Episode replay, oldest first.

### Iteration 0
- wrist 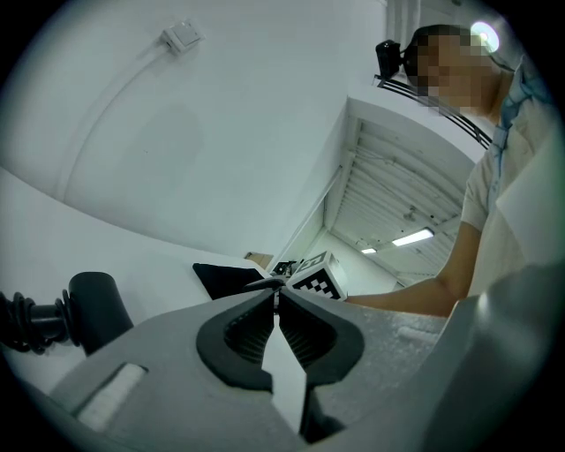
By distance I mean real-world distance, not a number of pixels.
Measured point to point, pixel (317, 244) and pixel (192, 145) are five hundred eleven centimetres apart.
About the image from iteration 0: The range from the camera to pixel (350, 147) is one hundred forty-seven centimetres.
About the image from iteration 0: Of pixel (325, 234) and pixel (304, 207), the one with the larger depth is pixel (325, 234).

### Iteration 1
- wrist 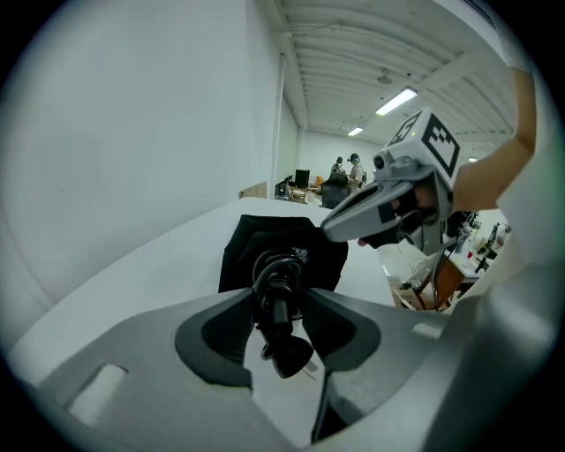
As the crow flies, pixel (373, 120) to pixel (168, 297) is four hundred sixty-five centimetres.
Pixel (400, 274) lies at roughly one hundred fifty-two centimetres from the camera.
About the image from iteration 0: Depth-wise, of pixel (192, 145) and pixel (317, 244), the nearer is pixel (192, 145).
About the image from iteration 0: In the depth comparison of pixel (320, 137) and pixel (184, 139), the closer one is pixel (184, 139).
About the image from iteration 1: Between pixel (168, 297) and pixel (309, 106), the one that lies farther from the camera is pixel (309, 106).
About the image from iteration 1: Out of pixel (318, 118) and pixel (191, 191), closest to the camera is pixel (191, 191).
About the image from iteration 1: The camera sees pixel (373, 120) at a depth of two hundred fifty-eight centimetres.
